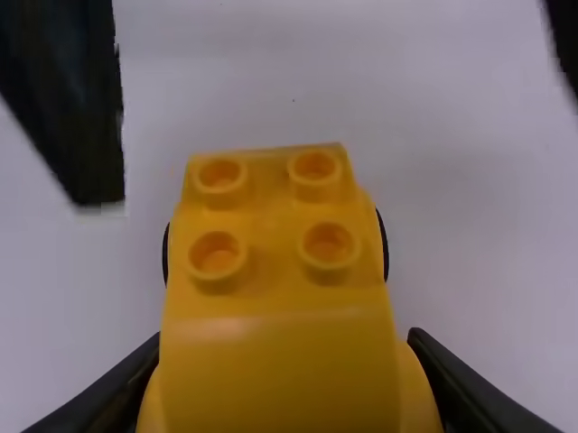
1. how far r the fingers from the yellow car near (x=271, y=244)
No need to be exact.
4 cm
